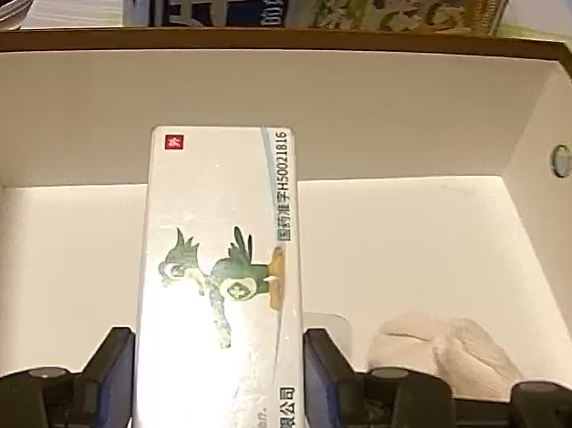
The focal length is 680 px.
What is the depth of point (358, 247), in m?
0.399
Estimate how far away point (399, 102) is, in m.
0.387
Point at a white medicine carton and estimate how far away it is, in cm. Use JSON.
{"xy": [220, 321], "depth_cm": 15.1}
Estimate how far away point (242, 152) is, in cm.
17.6
